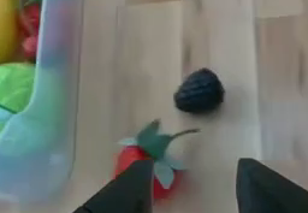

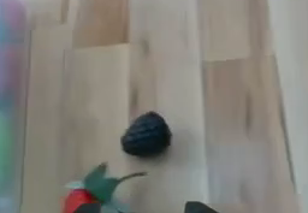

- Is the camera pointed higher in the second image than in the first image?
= yes
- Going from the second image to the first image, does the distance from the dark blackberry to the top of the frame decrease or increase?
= decrease
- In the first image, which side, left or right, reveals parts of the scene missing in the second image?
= left
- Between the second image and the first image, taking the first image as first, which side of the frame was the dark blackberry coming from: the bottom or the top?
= the top
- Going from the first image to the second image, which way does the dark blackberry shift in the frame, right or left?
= left
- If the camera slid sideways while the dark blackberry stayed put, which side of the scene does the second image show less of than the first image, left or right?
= left
